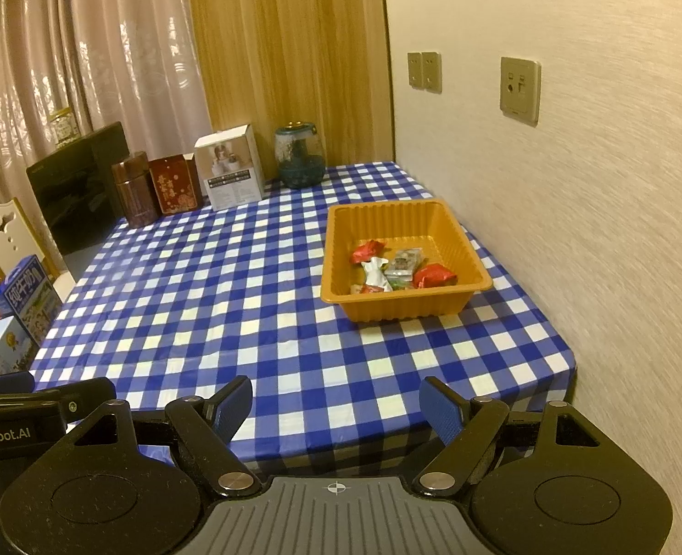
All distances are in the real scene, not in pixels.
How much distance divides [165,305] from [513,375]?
54.5cm

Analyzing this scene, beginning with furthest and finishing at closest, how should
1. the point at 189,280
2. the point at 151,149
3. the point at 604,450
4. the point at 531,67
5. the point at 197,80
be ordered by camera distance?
the point at 151,149, the point at 197,80, the point at 189,280, the point at 531,67, the point at 604,450

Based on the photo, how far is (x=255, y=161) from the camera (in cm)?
83.1

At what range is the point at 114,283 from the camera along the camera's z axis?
61.6cm

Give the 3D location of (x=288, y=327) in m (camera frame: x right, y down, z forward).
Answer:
(-0.072, 0.069, 0.469)

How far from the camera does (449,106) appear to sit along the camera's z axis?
0.60 meters

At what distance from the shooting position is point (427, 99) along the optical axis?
26.89 inches

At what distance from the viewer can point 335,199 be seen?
2.623ft

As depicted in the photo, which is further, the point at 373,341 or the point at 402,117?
the point at 402,117

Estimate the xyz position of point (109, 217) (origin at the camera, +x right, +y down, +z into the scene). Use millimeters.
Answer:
(-788, -217, 971)

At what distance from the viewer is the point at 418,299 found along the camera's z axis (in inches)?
16.57

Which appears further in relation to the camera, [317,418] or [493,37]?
[493,37]

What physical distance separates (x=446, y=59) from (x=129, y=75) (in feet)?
5.29

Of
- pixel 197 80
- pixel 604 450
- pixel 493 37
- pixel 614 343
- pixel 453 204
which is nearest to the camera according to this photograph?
pixel 604 450

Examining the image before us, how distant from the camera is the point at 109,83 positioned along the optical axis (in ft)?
4.23

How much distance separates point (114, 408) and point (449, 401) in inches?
3.79

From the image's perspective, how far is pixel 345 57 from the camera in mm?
797

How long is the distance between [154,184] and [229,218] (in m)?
0.25

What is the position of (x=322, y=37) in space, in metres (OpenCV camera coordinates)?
(-0.043, -0.640, 0.754)

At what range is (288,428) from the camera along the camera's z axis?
1.116ft

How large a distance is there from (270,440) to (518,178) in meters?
0.48

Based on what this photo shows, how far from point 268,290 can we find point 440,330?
0.28m

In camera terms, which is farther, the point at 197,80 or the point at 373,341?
the point at 197,80
